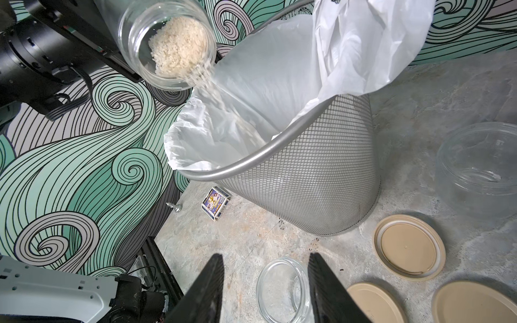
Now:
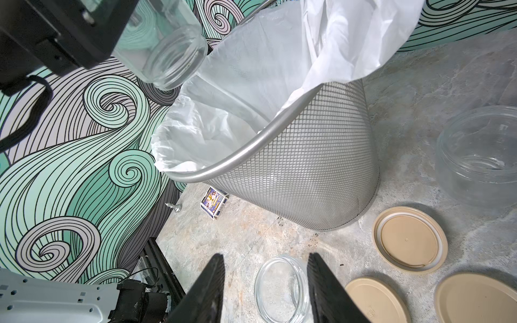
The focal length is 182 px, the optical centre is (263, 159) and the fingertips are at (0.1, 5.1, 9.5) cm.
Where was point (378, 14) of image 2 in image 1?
[388, 35]
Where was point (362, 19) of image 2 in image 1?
[373, 38]
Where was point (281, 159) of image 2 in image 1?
[292, 163]
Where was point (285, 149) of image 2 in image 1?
[297, 154]
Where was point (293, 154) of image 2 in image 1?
[304, 158]
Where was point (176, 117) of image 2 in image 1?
[188, 118]
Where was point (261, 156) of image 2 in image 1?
[275, 159]
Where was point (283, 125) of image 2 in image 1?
[298, 131]
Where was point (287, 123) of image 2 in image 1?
[302, 130]
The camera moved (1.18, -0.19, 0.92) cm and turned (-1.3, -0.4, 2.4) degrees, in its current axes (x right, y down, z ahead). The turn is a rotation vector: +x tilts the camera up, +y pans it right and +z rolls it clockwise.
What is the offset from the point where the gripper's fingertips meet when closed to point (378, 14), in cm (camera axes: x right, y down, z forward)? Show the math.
Match in image 1: (388, 35)
Lens distortion: small
Corrected for the turn = (388, 35) rotated by (1.3, 0.4, -2.4) degrees = (386, 23)
Shift in y = 23 - 14 = 9 px, too small to triangulate
Depth: about 10.8 cm
Right of the camera: about 6.9 cm
Down from the camera: about -8.1 cm
Offset = (right, down, depth) - fingertips = (6.9, -8.1, 10.8) - (0.1, 5.1, 9.5) = (6.8, -13.2, 1.3) cm
Would the fingertips close on that exact spot? no
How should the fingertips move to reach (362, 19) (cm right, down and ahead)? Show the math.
Match in image 1: (373, 38)
Lens distortion: small
Corrected for the turn = (373, 38) rotated by (1.3, 0.4, -2.4) degrees = (371, 27)
Shift in x = 371 - 362 = 9 px, too small to triangulate
Depth: about 11.1 cm
Right of the camera: about 6.0 cm
Down from the camera: about -8.0 cm
Offset = (right, down, depth) - fingertips = (6.0, -8.0, 11.1) - (0.1, 5.1, 9.5) = (5.9, -13.1, 1.6) cm
Would the fingertips close on that exact spot? no
